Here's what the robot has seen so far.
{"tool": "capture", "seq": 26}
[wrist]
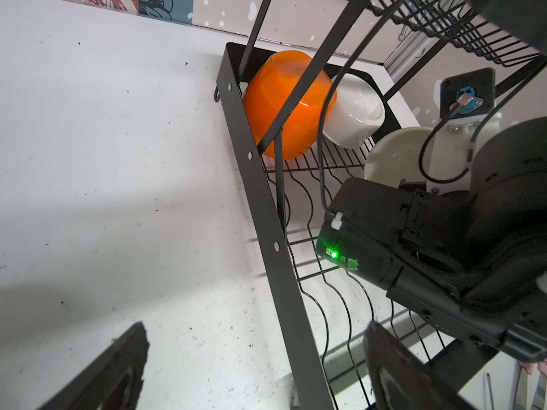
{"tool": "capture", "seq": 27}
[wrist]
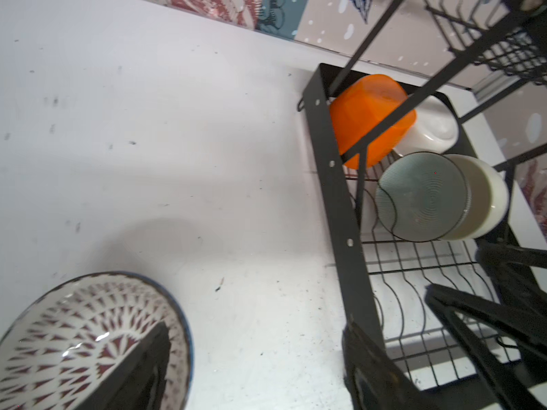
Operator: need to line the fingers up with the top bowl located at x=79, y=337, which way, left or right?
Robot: left
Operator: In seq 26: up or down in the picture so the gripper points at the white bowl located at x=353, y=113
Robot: up
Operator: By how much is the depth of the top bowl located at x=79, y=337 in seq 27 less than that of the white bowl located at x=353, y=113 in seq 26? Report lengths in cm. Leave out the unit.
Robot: 15.3
